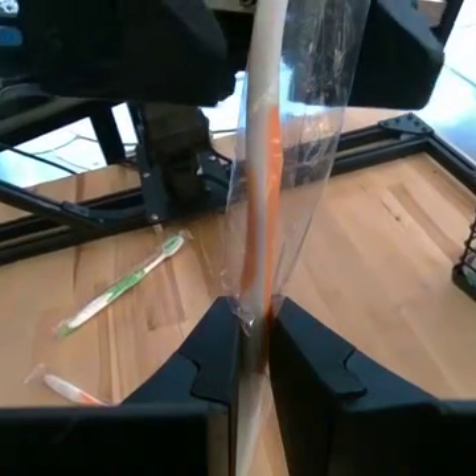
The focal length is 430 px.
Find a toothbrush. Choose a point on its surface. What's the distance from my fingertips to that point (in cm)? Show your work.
Where the fingertips would meet: at (257, 310), depth ≈ 10.9 cm
Toothbrush: at (173, 243), depth ≈ 56.8 cm
Forward = object depth − fingertip depth = 56.8 − 10.9 = 45.9 cm
Right of the fingertips ≈ -6.5 cm
Down from the fingertips ≈ -1.0 cm
Straight-line distance = √(forward² + right² + down²) = √(45.9² + (-6.5)² + (-1.0)²) = 46.4 cm
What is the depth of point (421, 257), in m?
0.502
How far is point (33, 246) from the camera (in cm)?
60.7
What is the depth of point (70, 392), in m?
0.441
